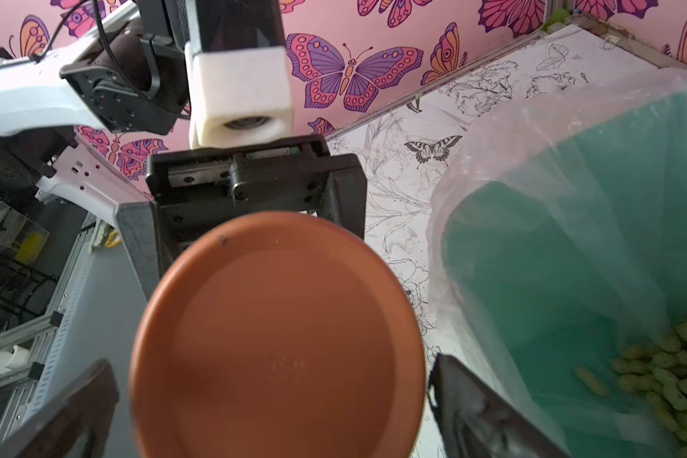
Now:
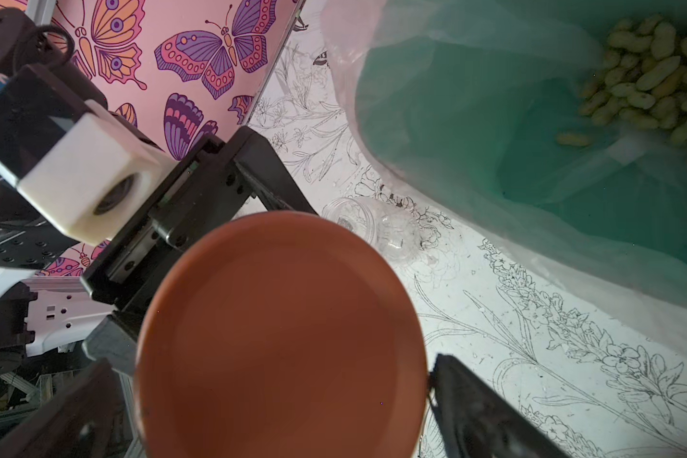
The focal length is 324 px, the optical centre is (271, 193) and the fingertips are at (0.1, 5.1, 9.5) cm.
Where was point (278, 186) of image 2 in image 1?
[349, 221]
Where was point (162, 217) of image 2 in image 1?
[242, 166]
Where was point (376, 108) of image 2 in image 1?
[467, 229]
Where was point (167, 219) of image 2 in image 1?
[246, 172]
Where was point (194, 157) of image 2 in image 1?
[299, 144]
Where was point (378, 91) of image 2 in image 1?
[477, 216]
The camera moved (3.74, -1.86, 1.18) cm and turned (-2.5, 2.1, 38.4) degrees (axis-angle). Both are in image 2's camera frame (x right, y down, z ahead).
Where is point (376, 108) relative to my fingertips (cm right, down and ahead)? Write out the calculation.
In image 1: (467, 229)
Lens distortion: small
With the camera's turn undone = (467, 229) rotated by (2.5, -2.1, -38.4) degrees = (429, 92)
Shift in x = 429 - 376 = 53 px
Pixels from centre = 429 - 271 = 158 px
Depth = (focal length × move right - pixels from centre × move ahead) / shift = (324 × 3.74 - 158 × 1.18) / 53 = (1211.76 - 186.44) / 53 = 1025.32 / 53 = 19.3 cm
Right of the camera ≈ 6.2 cm
Down from the camera ≈ -4.6 cm
From the fingertips = (right, down, depth) - fingertips = (6.2, -4.6, 19.3) - (0.1, 5.1, 9.5) = (6.1, -9.7, 9.8) cm
Between the fingers? no
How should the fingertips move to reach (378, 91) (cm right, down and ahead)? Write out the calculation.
In image 1: (477, 216)
Lens distortion: small
With the camera's turn undone = (477, 216) rotated by (2.5, -2.1, -38.4) degrees = (429, 75)
Shift in x = 429 - 378 = 51 px
Pixels from centre = 429 - 271 = 158 px
Depth = (focal length × move right - pixels from centre × move ahead) / shift = (324 × 3.74 - 158 × 1.18) / 51 = (1211.76 - 186.44) / 51 = 1025.32 / 51 = 20.1 cm
Right of the camera ≈ 6.6 cm
Down from the camera ≈ -5.9 cm
From the fingertips = (right, down, depth) - fingertips = (6.6, -5.9, 20.1) - (0.1, 5.1, 9.5) = (6.5, -11.0, 10.6) cm
Between the fingers? no
